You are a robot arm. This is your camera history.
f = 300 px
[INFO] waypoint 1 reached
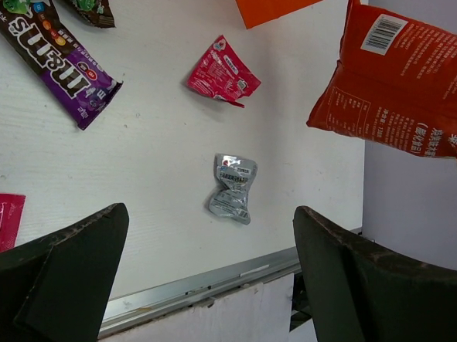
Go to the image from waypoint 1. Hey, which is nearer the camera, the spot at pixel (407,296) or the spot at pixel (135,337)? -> the spot at pixel (407,296)
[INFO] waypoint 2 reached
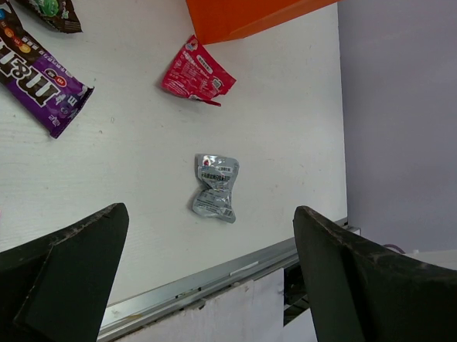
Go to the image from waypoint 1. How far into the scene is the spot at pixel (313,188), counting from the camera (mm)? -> 617 millimetres
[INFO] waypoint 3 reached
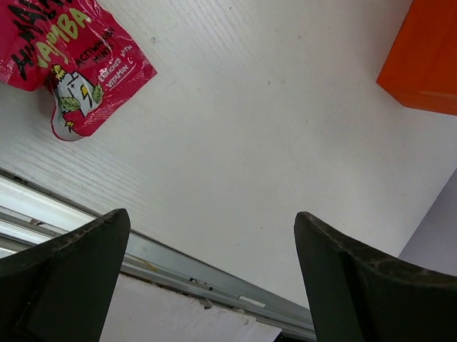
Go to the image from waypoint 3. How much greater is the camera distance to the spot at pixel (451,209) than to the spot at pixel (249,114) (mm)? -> 478 millimetres
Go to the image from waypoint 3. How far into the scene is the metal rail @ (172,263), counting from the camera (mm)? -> 314 millimetres
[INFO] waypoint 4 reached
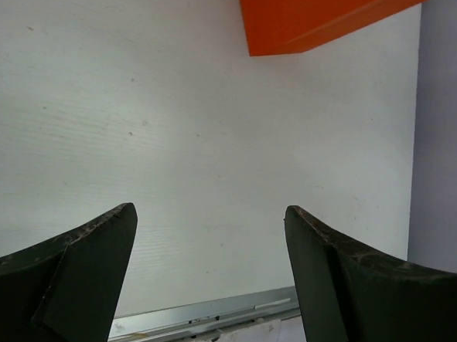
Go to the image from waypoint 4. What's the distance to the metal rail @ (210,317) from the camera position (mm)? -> 377 millimetres
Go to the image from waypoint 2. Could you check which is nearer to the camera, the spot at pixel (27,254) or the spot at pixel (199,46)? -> the spot at pixel (27,254)
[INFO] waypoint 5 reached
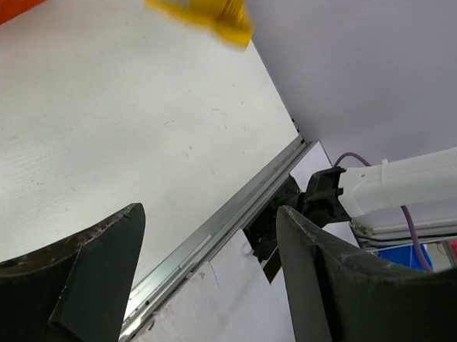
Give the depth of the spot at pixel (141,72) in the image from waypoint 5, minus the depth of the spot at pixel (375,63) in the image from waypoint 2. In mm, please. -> -361 millimetres
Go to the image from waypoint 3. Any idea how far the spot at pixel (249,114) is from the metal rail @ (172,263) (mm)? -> 174 millimetres
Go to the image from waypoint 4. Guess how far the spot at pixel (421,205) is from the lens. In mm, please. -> 729 millimetres
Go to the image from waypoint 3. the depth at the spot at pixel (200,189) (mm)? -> 297 millimetres
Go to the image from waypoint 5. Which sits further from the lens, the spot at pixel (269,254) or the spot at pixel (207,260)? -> the spot at pixel (269,254)
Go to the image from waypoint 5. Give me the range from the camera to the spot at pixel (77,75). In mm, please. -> 371 millimetres
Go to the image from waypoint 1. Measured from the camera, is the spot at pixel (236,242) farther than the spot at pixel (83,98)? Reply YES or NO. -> YES
